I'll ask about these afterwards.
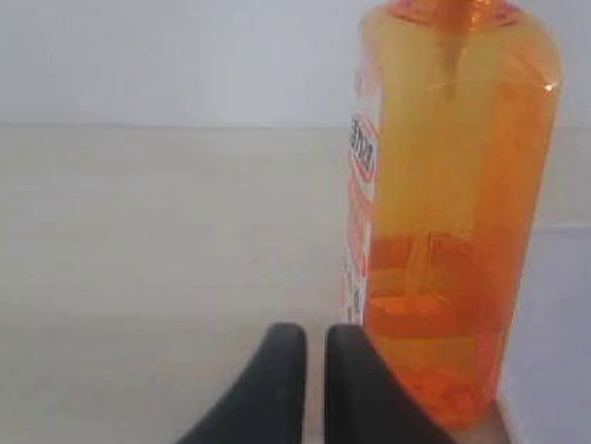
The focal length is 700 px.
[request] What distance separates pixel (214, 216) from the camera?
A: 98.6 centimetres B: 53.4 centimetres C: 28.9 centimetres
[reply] B
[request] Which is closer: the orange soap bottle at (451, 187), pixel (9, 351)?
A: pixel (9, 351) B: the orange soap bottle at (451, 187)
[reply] B
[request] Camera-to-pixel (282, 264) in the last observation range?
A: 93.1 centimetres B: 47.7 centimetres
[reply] B
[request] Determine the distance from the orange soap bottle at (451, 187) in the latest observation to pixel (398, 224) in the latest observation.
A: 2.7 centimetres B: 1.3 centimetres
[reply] A
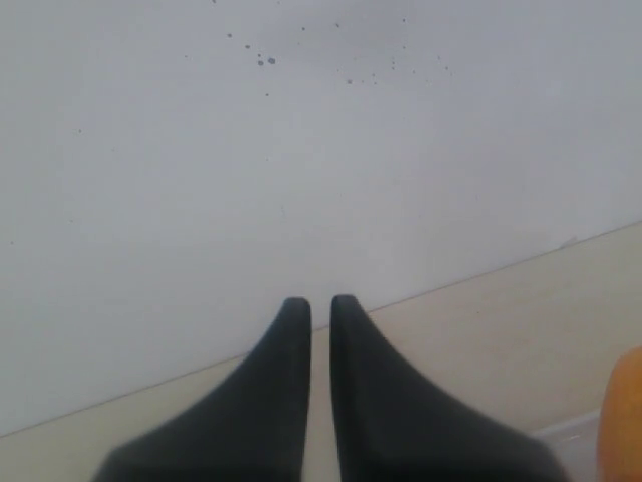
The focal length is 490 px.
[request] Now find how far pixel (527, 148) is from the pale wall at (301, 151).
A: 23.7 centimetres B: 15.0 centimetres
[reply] A
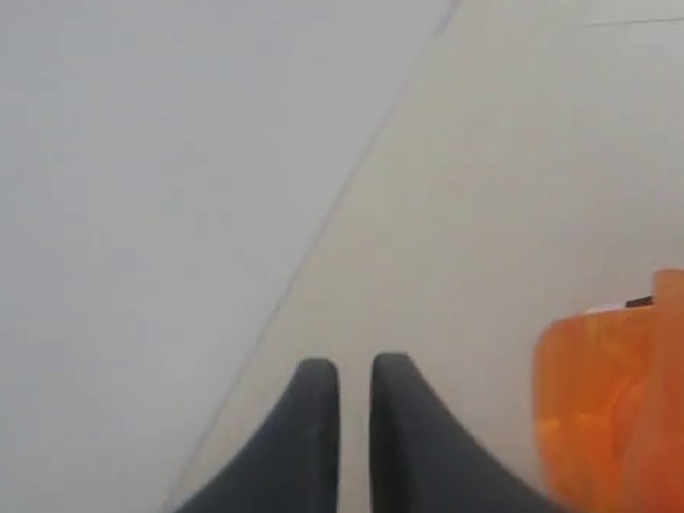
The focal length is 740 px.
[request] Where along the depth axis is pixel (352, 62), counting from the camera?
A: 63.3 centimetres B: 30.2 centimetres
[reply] A
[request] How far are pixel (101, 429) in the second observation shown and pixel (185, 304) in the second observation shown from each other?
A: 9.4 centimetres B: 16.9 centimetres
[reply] B
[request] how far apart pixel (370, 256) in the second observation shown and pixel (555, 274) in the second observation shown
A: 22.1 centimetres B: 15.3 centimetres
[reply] A
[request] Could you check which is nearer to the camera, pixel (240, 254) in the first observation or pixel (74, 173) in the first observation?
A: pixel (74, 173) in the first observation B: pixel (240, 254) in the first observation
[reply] B
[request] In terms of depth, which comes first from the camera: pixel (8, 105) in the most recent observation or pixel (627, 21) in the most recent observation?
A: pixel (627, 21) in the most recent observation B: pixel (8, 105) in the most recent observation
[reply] B
